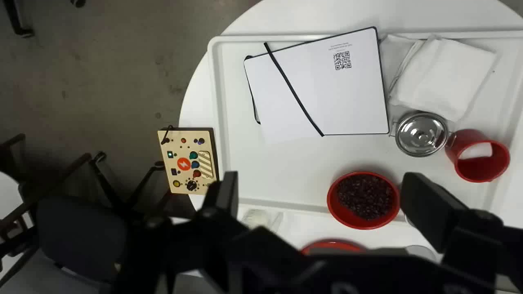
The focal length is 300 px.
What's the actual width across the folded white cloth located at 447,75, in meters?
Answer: 0.149
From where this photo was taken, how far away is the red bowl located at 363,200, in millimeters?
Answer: 747
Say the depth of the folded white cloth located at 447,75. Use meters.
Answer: 0.597
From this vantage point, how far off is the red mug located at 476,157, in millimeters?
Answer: 653
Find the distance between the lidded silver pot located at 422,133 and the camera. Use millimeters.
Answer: 654
